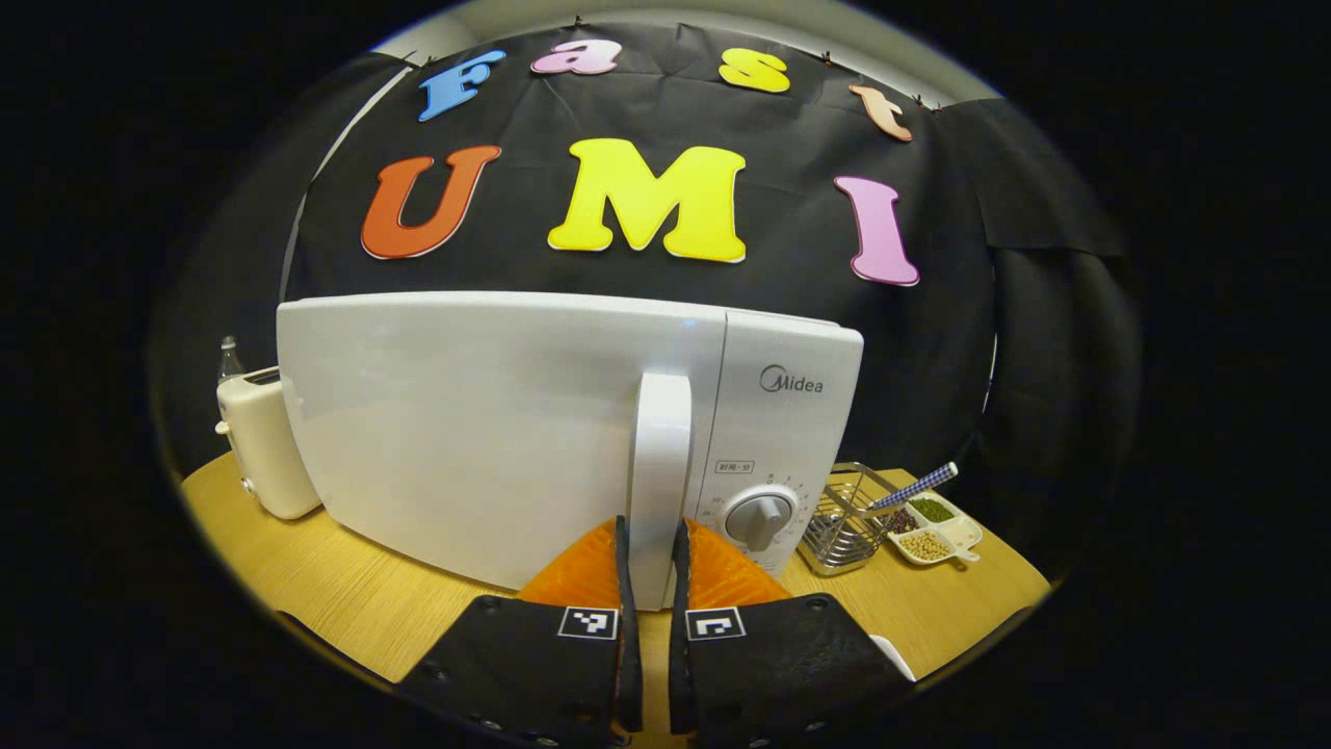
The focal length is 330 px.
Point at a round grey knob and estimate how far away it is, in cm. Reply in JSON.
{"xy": [761, 517], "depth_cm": 15.9}
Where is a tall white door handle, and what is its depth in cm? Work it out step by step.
Pixel: (660, 468)
Edges: (629, 488), (684, 493)
Span in the image = √((684 − 629)² + (493 − 488)²) = 55 px
Real span ≈ 2.2 cm
Depth = focal length × real span / span in the image = 330 × 2.2 / 55 = 13.2 cm
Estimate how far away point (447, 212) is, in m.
0.49
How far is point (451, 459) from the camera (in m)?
0.16
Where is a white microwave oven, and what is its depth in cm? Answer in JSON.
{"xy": [499, 427], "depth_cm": 15.6}
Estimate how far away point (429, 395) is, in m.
0.15
